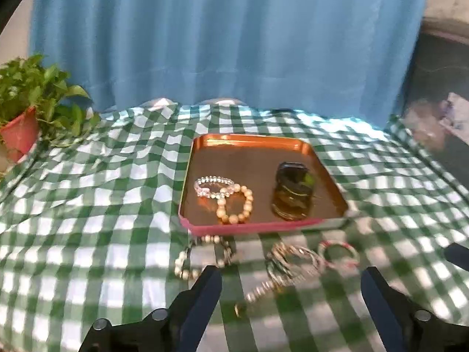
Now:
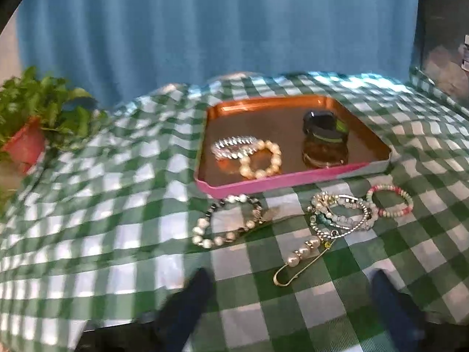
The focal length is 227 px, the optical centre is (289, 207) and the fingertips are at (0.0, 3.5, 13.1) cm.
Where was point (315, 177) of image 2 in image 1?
[278, 228]
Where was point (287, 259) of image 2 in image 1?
[247, 296]
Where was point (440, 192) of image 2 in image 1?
[386, 249]
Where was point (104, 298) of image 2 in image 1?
[96, 309]
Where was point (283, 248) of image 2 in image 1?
[244, 286]
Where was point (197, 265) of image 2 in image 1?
[177, 291]
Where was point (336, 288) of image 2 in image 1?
[282, 322]
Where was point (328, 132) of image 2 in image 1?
[296, 186]
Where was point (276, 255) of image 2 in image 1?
[239, 291]
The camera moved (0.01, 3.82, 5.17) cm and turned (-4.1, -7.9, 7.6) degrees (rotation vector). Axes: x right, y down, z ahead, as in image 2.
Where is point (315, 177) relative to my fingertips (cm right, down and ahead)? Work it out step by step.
Same point in image 1: (278, 228)
Lens distortion: small
Without the rotation = (278, 228) rotated by (4.1, 7.9, -7.6) degrees = (311, 211)
Parallax in y = 211 - 177 = 34 px
Pixels from centre = 211 - 207 = 4 px
Depth = (focal length * move down - pixels from centre * move ahead) / parallax = (227 * 3.82 - 4 * 5.17) / 34 = (867.14 - 20.68) / 34 = 846.46 / 34 = 24.9 cm
Right of the camera = (x - centre x) * depth / focal length = (315 - 289) * 24.9 / 227 = 2.9 cm
Down from the camera = (y - centre y) * depth / focal length = (177 - 207) * 24.9 / 227 = -3.3 cm
From the fingertips = (right, down, depth) - fingertips = (2.9, -3.3, 24.9) - (0.0, 3.5, 13.1) = (2.9, -6.8, 11.8) cm
Is that point where the fingertips would close? no
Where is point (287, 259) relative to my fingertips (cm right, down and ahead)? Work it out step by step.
Same point in image 1: (247, 296)
Lens distortion: too large to triangulate
Depth by eye ≈ 18.8 cm
Right of the camera = (x - centre x) * depth / focal length = (287 - 289) * 18.8 / 227 = -0.2 cm
Down from the camera = (y - centre y) * depth / focal length = (259 - 207) * 18.8 / 227 = 4.3 cm
From the fingertips = (right, down, depth) - fingertips = (-0.2, 4.3, 18.8) - (0.0, 3.5, 13.1) = (-0.2, 0.8, 5.7) cm
Is that point where the fingertips would close? no
